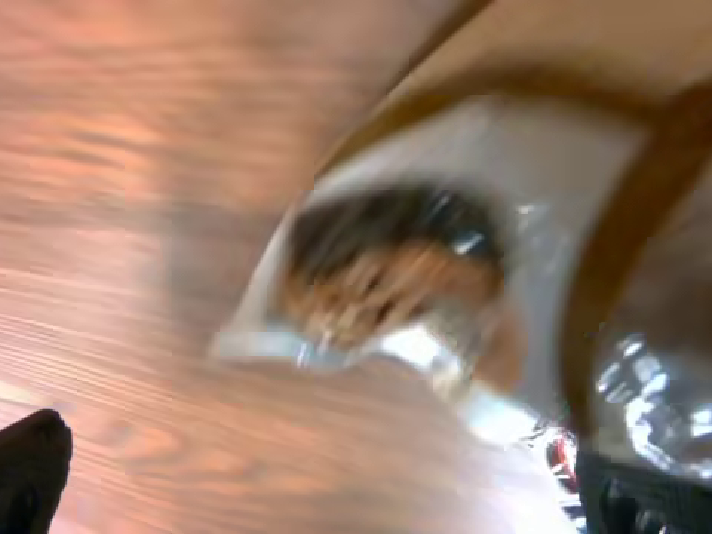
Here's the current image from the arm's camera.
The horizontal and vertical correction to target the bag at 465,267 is 0.028 metres to the right and 0.033 metres up.
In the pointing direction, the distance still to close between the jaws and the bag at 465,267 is 0.009 metres.
